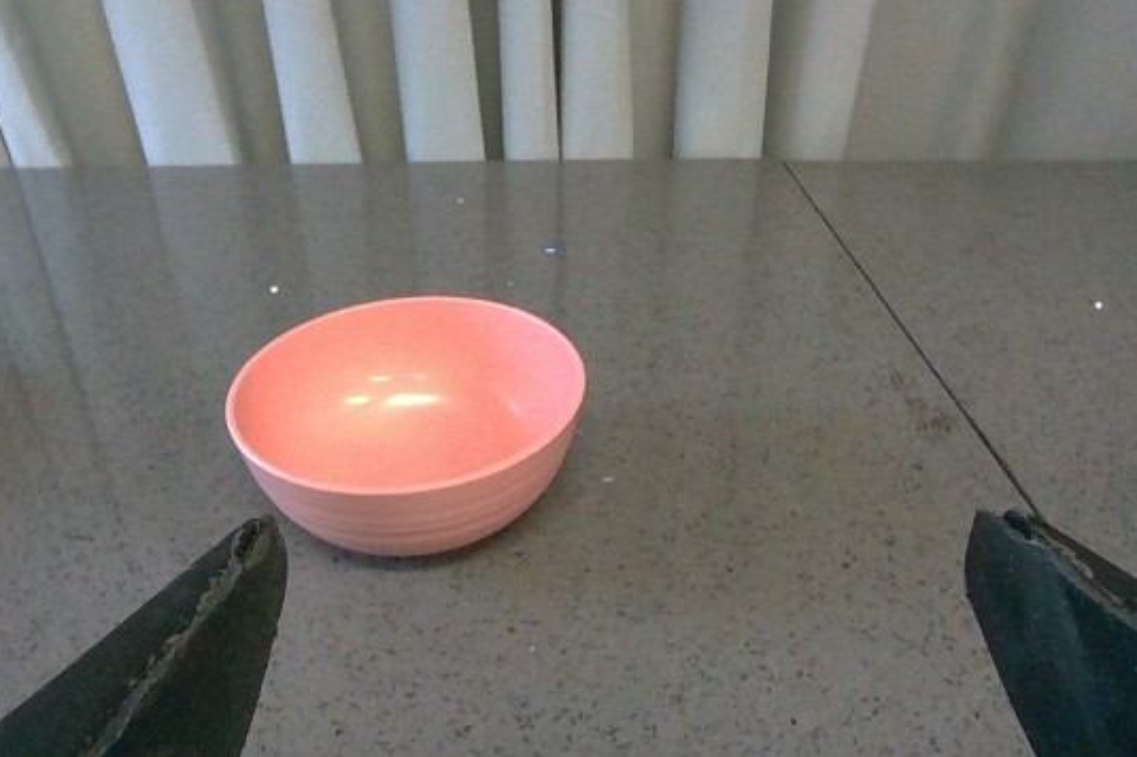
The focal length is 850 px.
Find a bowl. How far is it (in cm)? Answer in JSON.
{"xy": [400, 424], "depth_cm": 38.7}
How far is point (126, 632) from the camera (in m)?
0.078
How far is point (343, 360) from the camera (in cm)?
37.9
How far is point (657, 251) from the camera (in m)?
0.558
